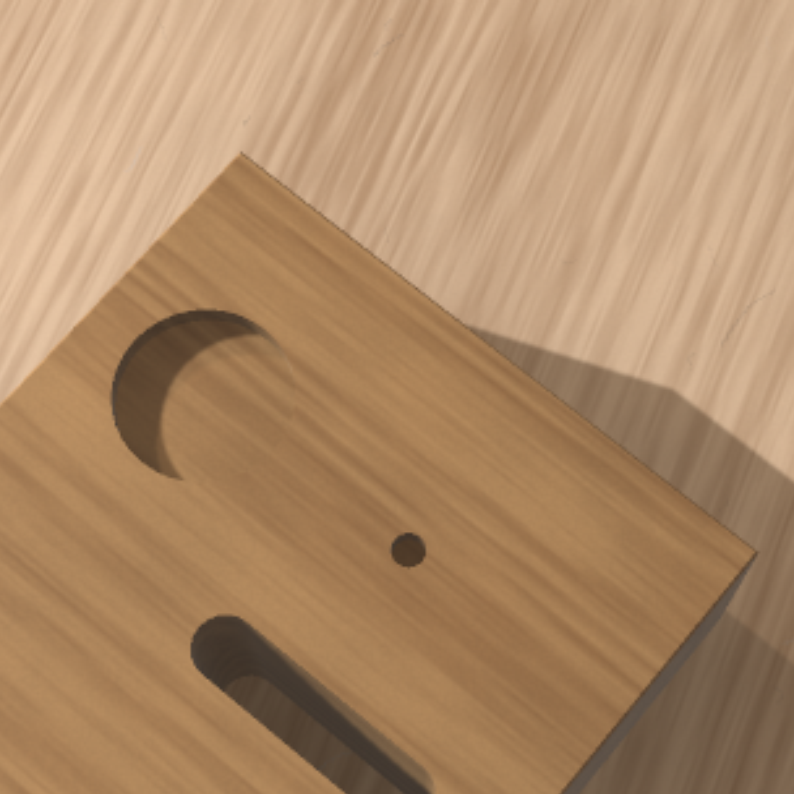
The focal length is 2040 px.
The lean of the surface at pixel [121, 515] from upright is 90 deg.
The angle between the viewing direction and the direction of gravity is 20 deg.
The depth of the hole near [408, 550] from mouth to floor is 0.4cm.
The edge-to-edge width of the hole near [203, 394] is 3.2cm.
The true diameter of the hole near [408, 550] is 0.6cm.
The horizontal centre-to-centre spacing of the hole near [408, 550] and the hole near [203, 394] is 4.5cm.
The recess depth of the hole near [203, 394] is 0.5cm.
